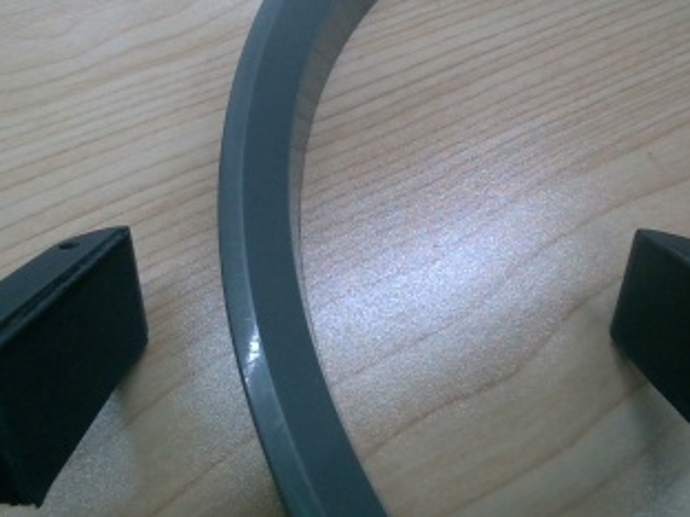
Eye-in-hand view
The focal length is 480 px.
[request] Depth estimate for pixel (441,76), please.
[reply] 12.1 cm.
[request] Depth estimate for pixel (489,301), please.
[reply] 9.8 cm.
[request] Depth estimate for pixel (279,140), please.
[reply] 8.8 cm.
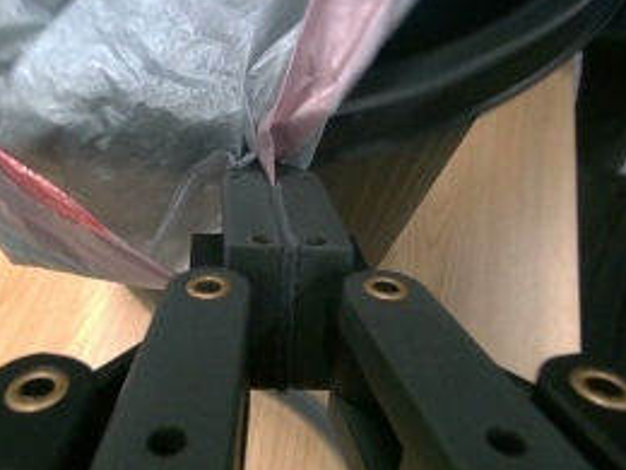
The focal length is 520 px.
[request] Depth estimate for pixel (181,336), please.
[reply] 6.7 cm.
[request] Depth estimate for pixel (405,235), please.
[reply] 39.1 cm.
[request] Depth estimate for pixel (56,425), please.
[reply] 5.3 cm.
